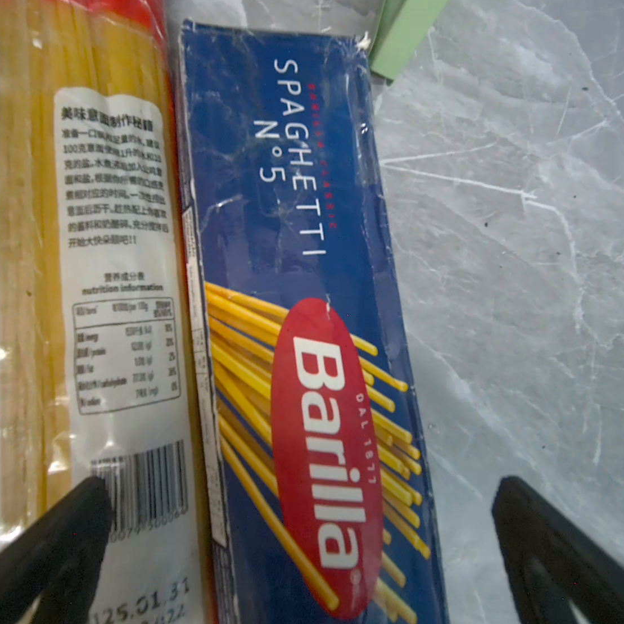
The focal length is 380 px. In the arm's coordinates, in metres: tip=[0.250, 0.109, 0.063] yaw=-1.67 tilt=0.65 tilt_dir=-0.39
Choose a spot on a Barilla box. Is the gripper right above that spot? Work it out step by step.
Barilla box: at (293, 216)
Spot straight below the gripper: (292, 477)
Offset right in the picture: about 0.001 m
Offset up in the picture: about 0.072 m
Picture right, in the arm's axes = (cos(yaw), sin(yaw)) = (cos(-1.67), sin(-1.67)) = (-0.099, -0.995)
Picture up, in the arm's axes = (-sin(yaw), cos(yaw)) = (0.995, -0.099)
Move = offset right * picture right + offset up * picture up = 0.001 * (-0.099, -0.995) + 0.072 * (0.995, -0.099) = (0.072, -0.008) m
Target = tip + move = (0.250, 0.109) + (0.072, -0.008) = (0.322, 0.101) m
Length of the move = sqrt(0.072^2 + (-0.008)^2) = 0.072 m
Lined up (within 0.02 m)? 0.072 >= 0.02, so no
